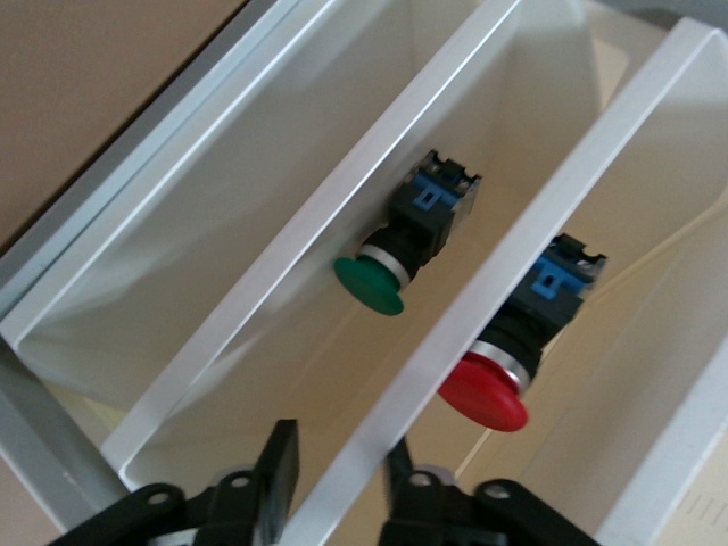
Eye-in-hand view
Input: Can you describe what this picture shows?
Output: A black two-fingered gripper is held over pale, divided compartments holding two push-button switches, one with a green cap and one with a red cap.
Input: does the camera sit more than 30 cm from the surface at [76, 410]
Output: Nope.
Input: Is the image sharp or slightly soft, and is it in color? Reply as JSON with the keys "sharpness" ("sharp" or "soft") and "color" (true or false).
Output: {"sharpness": "soft", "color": true}
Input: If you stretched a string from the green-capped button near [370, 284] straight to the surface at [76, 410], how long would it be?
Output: 12.5 cm.
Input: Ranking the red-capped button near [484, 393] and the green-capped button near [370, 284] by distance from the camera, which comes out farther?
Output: The green-capped button.
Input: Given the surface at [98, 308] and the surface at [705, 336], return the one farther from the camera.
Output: The surface at [98, 308].
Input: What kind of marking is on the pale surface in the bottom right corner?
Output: Small ruler-like tick marks
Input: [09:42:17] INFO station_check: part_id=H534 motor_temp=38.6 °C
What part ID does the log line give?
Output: The part ID in the log line is H534.
